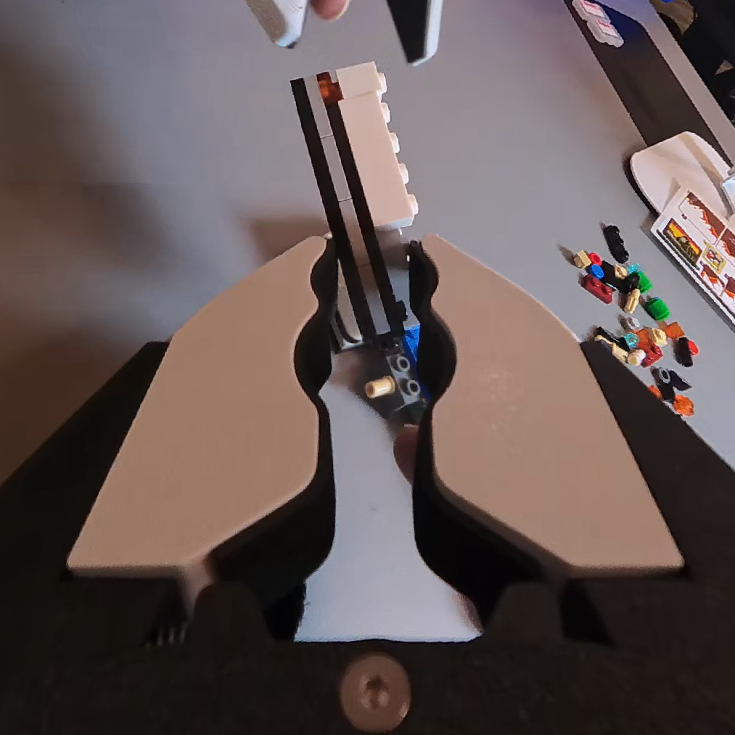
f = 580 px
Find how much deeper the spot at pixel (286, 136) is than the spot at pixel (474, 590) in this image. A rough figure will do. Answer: 14 cm
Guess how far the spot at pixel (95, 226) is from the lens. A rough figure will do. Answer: 16 cm
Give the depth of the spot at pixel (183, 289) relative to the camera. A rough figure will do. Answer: 17 cm
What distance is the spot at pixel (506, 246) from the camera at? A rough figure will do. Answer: 26 cm
